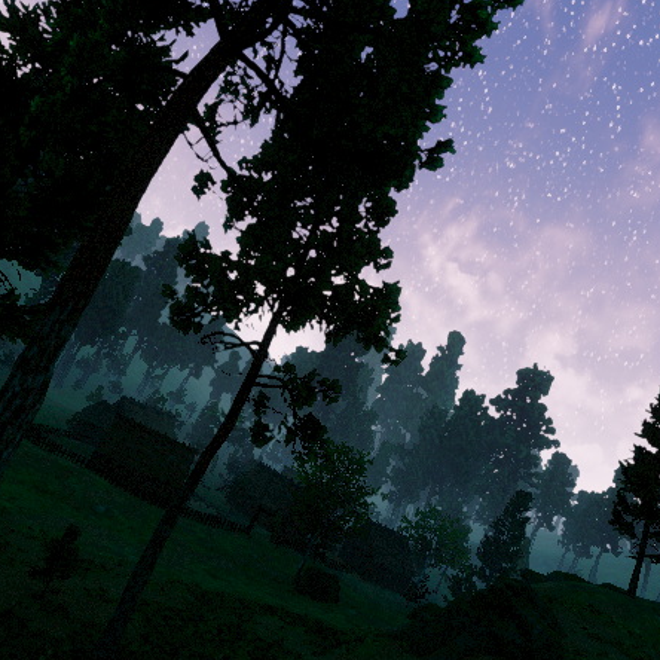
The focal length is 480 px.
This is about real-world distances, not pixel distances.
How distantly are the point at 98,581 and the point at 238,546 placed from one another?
1057 inches

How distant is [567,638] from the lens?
86.2 feet

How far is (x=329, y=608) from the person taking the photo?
40.3 meters

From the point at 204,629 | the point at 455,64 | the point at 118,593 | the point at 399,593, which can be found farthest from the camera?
the point at 399,593

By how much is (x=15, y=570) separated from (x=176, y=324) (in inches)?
693

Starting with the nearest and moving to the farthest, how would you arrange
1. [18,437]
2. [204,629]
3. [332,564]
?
[18,437]
[204,629]
[332,564]

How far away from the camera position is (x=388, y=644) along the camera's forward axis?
2703cm

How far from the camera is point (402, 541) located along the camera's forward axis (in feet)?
261

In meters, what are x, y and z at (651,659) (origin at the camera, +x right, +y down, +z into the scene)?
(17.52, 18.18, 28.99)

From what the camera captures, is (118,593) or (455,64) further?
(118,593)

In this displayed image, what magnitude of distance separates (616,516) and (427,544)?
145 feet

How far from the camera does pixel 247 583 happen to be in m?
40.3

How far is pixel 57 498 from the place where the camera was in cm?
3956

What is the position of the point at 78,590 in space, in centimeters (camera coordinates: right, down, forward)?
(-1403, 1445, 2528)

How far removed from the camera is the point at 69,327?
10762mm

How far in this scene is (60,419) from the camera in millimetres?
73809

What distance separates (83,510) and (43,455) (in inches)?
382

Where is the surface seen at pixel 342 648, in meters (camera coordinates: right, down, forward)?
(0.53, 17.99, 27.58)

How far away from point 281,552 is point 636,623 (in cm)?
3946

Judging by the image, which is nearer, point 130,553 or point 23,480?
point 130,553

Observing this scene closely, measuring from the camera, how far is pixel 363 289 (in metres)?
18.7

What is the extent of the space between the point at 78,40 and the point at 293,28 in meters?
7.96

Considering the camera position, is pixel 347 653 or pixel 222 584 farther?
pixel 222 584
